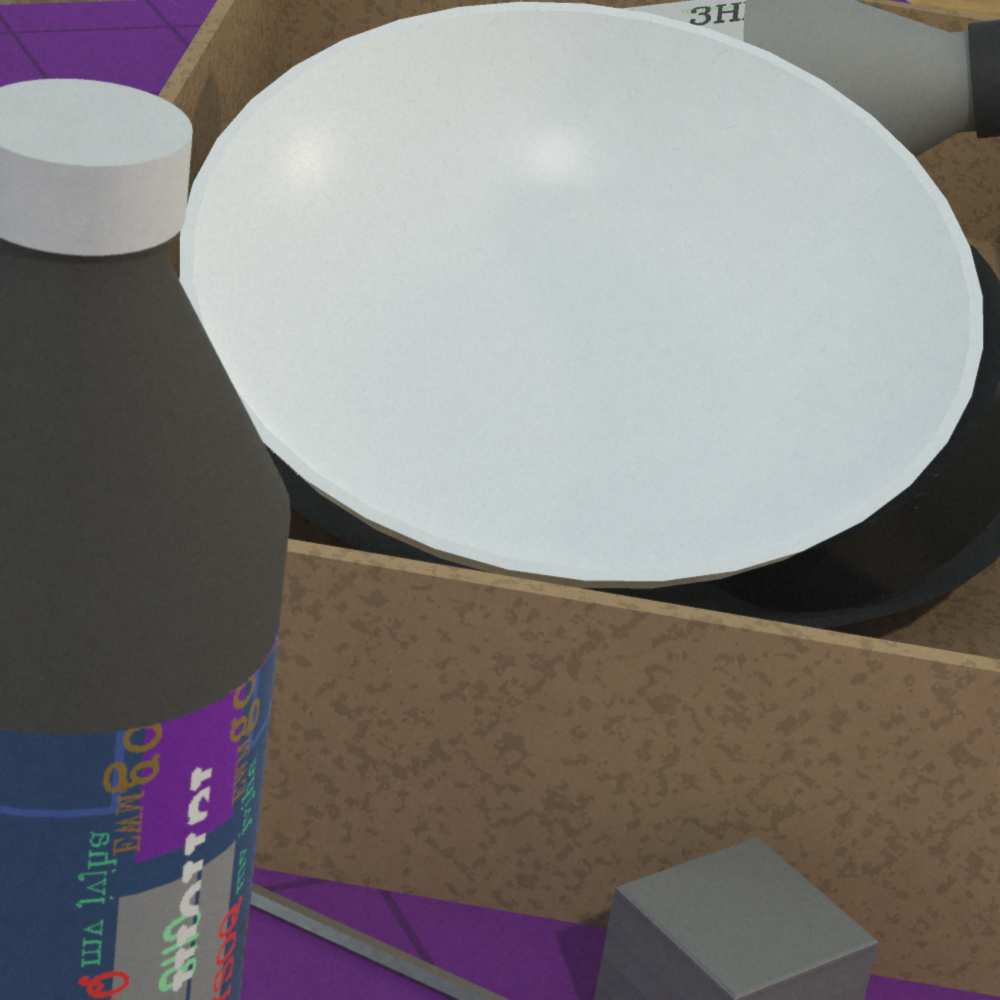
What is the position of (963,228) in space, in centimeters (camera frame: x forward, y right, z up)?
(85.8, 14.8, 8.7)

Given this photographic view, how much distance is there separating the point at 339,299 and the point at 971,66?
0.18 meters

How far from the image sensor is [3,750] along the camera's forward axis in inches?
14.80

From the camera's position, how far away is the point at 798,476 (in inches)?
23.66

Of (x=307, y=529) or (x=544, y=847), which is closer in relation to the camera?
(x=544, y=847)

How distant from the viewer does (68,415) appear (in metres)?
0.36

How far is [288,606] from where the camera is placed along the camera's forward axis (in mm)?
509

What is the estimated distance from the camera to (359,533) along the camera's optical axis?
2.014 ft

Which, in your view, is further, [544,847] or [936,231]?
[936,231]

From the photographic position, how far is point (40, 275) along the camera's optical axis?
0.36 m

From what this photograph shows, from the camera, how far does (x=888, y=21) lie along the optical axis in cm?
69.1

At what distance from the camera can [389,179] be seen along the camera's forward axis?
0.65m

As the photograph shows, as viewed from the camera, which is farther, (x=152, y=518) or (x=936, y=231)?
(x=936, y=231)

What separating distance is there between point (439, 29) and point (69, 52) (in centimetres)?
29.2

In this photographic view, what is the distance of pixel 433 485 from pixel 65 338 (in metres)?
0.24

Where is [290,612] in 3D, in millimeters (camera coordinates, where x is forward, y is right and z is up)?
(510, -40, -21)

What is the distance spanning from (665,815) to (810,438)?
0.12 meters
